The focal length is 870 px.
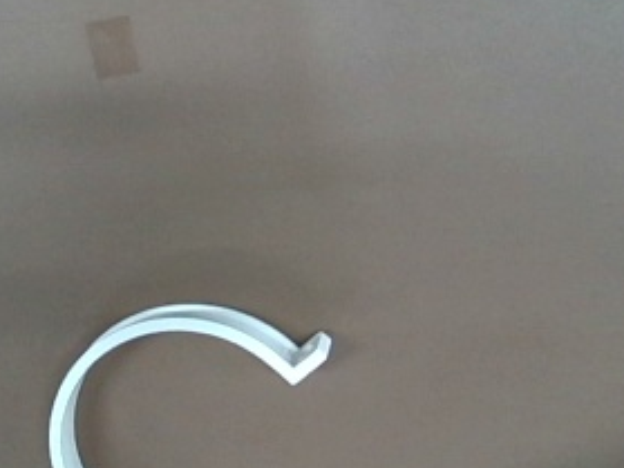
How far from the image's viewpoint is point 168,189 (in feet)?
1.506

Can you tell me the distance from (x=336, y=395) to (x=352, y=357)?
0.024 metres

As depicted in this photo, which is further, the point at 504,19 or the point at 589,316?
the point at 589,316

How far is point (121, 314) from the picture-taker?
0.478 meters

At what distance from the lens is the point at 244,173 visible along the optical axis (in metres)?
0.455

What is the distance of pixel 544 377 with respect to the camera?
477mm

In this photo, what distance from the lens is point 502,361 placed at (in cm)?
47.5

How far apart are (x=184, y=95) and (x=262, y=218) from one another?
0.076 metres

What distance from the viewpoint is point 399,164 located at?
45.1cm

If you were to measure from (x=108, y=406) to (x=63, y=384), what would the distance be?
0.035 meters

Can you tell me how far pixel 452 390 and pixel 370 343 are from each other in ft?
0.171

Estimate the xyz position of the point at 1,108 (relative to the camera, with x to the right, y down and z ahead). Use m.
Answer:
(-0.167, -0.067, 0.452)

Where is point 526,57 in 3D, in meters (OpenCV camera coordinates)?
(0.104, -0.087, 0.435)

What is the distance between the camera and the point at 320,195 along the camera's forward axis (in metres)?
0.456

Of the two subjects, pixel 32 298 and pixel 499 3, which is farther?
pixel 32 298

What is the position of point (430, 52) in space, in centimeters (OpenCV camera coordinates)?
(5.8, -9.0, 43.6)

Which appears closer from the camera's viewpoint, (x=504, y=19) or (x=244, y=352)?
(x=504, y=19)

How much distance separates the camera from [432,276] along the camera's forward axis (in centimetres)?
46.5

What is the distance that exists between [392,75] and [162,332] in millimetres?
187

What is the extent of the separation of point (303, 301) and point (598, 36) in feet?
0.651

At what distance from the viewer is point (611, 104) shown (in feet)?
1.442
